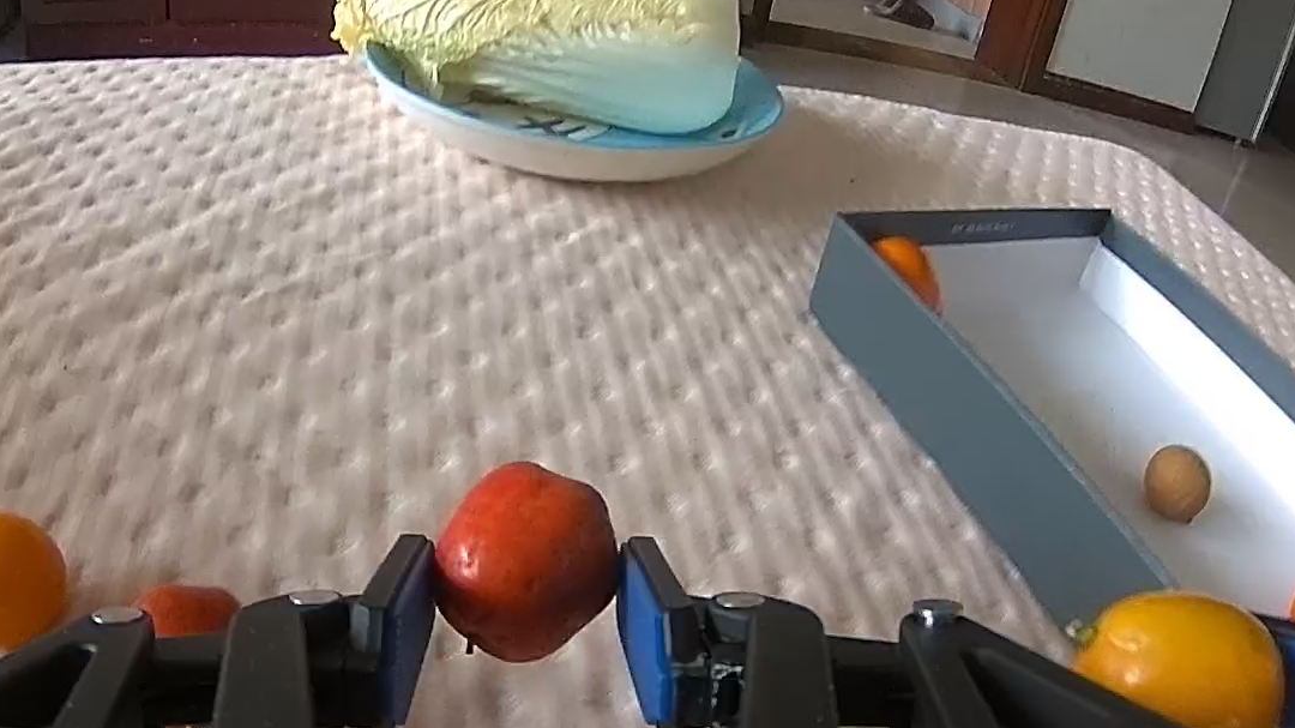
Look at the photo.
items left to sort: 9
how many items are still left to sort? there are 9 items left to sort.
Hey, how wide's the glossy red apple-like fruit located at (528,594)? Approx. 3.2 cm
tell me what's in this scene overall a black gripper with blue pads is holding a round red fruit over a pale, dimpled cloth. there's a leafy cabbage on a blue-rimmed dish at the back, and a grey open box with a white inside on the right holding a small brown round thing and something orange. more orange, red and yellow fruit-like items sit near the bottom edges.
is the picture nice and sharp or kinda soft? it's a bit soft and grainy, though the main things are still easy to make out.
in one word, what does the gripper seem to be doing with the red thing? holding
